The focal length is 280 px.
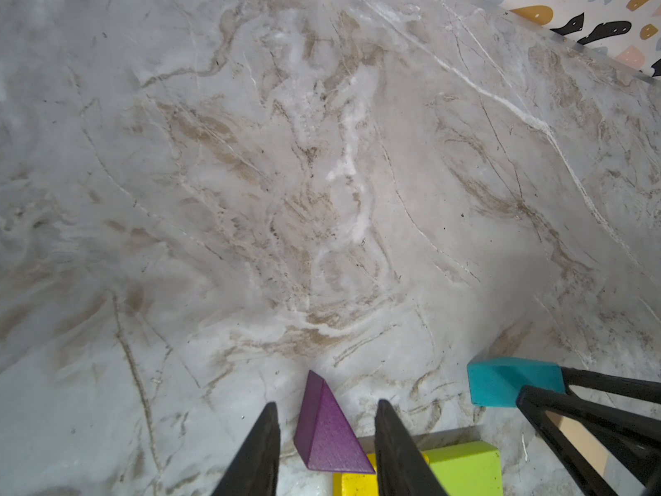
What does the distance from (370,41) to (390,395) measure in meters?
0.26

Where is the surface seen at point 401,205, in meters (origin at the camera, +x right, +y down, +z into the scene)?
(0.055, -0.031, 0.220)

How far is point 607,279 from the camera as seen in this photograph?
11.38 inches

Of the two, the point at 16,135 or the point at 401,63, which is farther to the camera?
the point at 401,63

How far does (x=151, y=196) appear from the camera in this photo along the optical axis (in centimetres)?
16.3

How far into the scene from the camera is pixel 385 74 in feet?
0.78

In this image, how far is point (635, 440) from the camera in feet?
0.43

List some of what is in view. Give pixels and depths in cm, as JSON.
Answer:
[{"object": "purple wedge", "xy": [327, 433], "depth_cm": 14.3}]

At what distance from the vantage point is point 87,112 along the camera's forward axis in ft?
0.53

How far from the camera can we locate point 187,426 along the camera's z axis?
148 millimetres

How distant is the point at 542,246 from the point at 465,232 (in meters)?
0.09

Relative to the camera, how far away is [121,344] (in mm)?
145

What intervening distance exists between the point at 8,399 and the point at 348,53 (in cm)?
28.8

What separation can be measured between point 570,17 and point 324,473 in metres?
0.53

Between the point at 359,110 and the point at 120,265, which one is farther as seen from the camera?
the point at 359,110

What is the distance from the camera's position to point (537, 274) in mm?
257

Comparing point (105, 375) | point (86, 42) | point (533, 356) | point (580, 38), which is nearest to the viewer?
point (105, 375)

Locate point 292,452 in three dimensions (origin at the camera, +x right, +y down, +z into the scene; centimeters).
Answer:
(-2.3, 11.4, 16.3)
